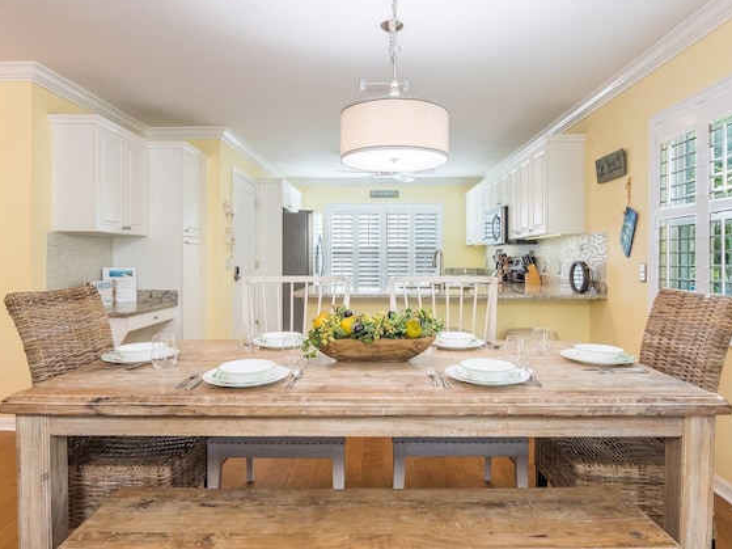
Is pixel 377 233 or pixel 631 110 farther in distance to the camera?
pixel 377 233

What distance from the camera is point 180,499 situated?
4.59ft

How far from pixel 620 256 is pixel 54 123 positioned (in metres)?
3.93

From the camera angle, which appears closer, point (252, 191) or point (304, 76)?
point (304, 76)

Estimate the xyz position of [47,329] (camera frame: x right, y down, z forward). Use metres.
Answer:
(-1.14, 0.20, 1.77)

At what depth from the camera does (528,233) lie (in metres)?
4.41

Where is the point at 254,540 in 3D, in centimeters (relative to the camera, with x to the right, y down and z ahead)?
(-27, 65, 120)

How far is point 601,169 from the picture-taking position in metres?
3.53

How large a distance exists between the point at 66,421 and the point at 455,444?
53.0 inches

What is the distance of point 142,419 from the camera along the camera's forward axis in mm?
1407

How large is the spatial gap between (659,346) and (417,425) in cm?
114

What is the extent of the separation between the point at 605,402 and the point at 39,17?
9.98 ft

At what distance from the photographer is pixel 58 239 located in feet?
11.3

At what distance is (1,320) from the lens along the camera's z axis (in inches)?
127

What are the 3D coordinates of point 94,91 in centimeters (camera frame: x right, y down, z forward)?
(-193, -131, 353)

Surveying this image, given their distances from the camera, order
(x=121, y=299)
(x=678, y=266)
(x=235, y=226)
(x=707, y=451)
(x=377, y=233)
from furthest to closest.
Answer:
(x=377, y=233)
(x=235, y=226)
(x=121, y=299)
(x=678, y=266)
(x=707, y=451)

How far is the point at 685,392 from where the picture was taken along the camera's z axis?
55.6 inches

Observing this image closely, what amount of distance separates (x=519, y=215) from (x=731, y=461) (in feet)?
9.13

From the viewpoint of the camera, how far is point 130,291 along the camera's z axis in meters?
3.99

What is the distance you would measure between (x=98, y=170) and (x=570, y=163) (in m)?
3.50

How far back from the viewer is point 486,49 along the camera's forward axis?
2800mm

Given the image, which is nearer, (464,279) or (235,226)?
(464,279)

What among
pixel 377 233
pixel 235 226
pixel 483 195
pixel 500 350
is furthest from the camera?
pixel 377 233
